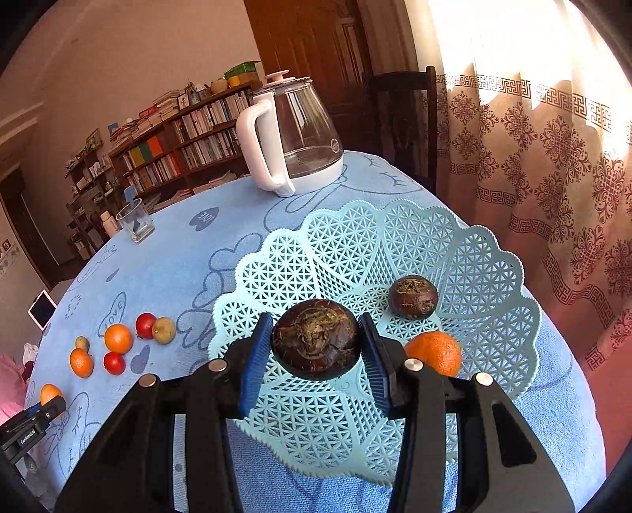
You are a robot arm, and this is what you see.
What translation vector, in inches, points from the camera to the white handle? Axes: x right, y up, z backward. (-2.1, 4.6, -13.8)
